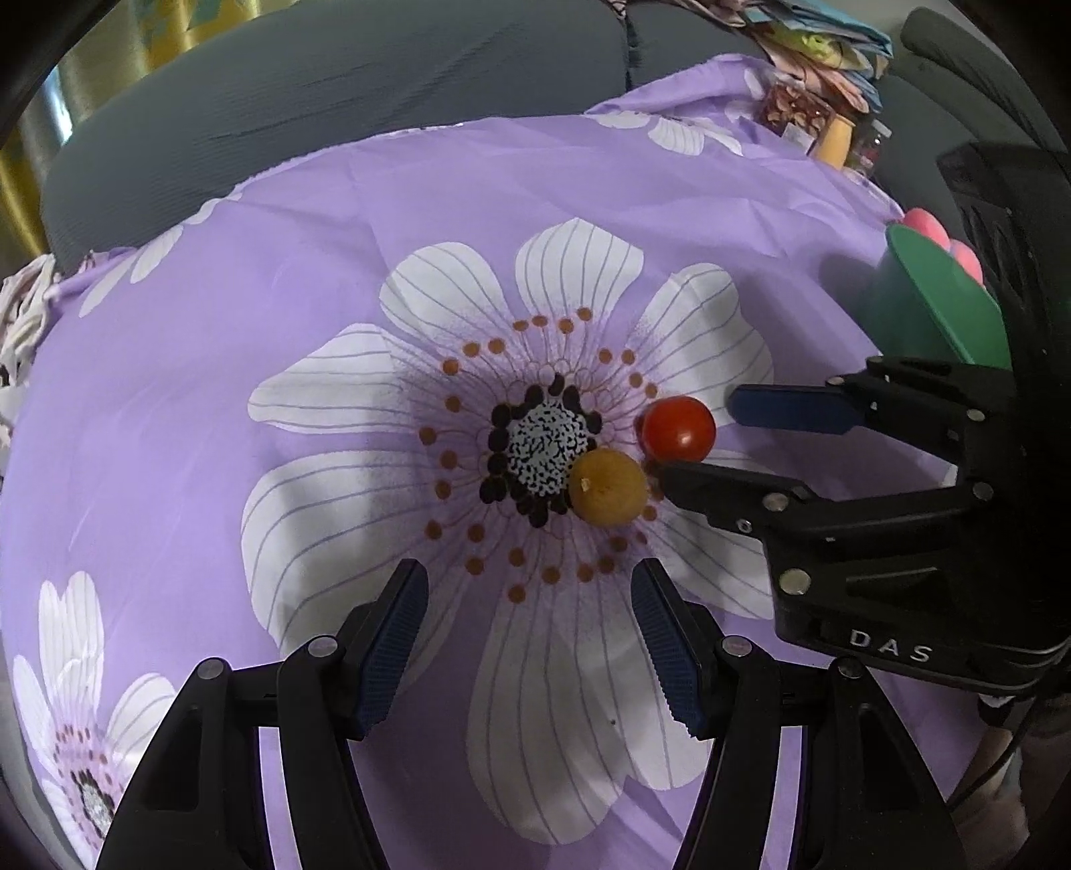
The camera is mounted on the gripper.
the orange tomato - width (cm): 3
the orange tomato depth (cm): 13
